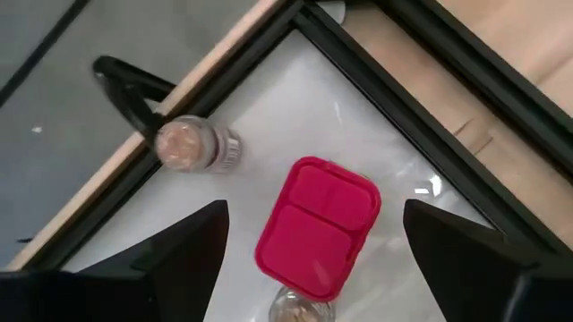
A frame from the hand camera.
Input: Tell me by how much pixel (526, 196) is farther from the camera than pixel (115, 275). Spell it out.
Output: One hundred forty-three millimetres.
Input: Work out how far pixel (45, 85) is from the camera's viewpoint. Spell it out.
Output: One thousand three hundred sixty-eight millimetres.
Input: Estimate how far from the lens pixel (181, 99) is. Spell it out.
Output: Two hundred thirty-eight millimetres.
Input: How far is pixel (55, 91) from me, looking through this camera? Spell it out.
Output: One thousand three hundred fifty-three millimetres.
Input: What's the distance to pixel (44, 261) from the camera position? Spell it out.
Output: Two hundred eighty-two millimetres.
